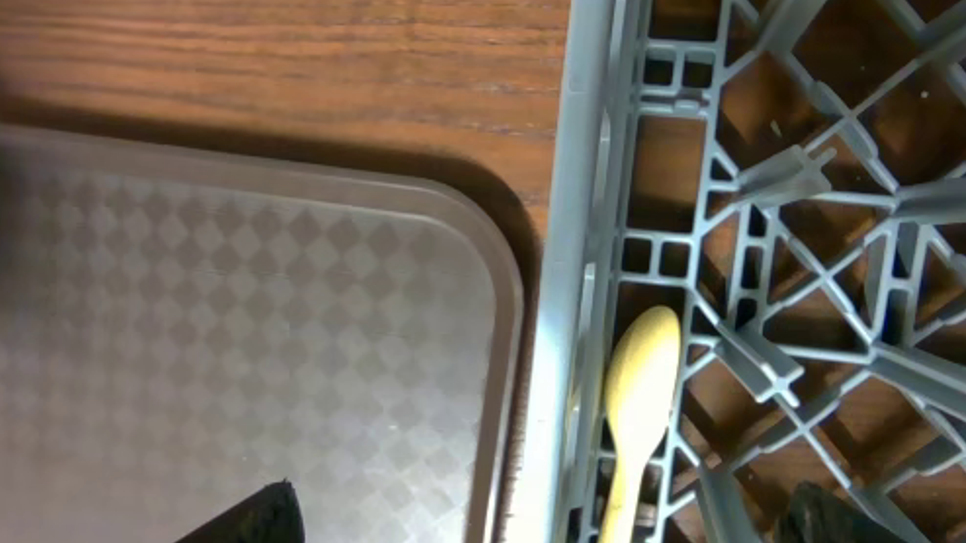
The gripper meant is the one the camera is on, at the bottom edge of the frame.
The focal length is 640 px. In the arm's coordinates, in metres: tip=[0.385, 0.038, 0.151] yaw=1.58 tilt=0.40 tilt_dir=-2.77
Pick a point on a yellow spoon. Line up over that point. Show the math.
Yellow spoon: pixel (642, 375)
Spot straight below the gripper: (572, 432)
Error right in the picture ≈ 0.018 m
Error up in the picture ≈ 0.004 m
Picture right, in the arm's axes = (cos(yaw), sin(yaw)) = (cos(1.58), sin(1.58)) = (-0.009, 1.000)
Picture up, in the arm's axes = (-sin(yaw), cos(yaw)) = (-1.000, -0.009)
Move = error right · picture right + error up · picture up = 0.018 · (-0.009, 1.000) + 0.004 · (-1.000, -0.009) = (-0.004, 0.018) m
New position = tip + move = (0.385, 0.038) + (-0.004, 0.018) = (0.381, 0.056) m
Distance to move = √((-0.004)² + 0.018²) = 0.018 m
Lined up before moving (within 0.02 m)? 0.018 < 0.02, so yes
